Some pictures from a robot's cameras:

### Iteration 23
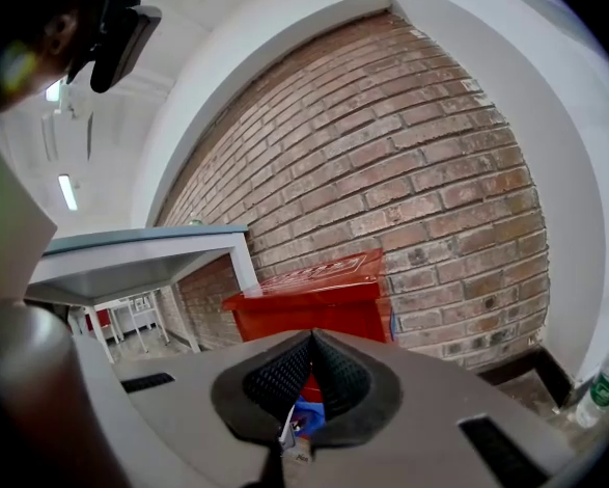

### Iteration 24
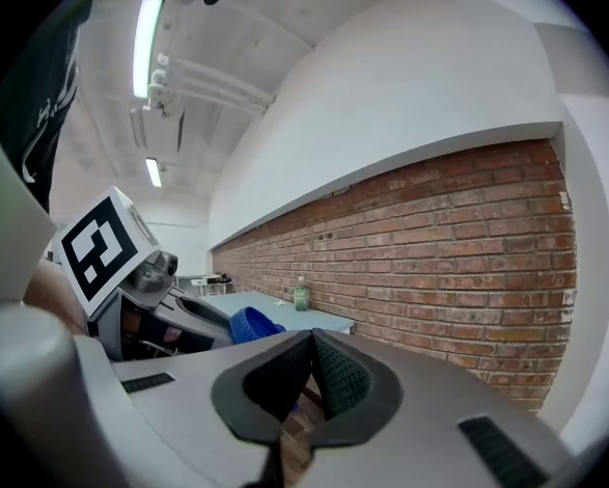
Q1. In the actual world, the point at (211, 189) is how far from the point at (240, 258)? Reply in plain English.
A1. I'd say 287.9 centimetres.

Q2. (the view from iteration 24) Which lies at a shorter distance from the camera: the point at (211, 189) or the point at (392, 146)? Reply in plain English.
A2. the point at (392, 146)

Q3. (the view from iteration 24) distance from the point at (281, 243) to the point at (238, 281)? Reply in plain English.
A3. Best guess: 129.3 centimetres.

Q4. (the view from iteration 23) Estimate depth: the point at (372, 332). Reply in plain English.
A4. Somewhere near 18.0 centimetres.

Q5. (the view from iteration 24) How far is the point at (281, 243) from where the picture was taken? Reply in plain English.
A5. It's about 128.1 centimetres away.

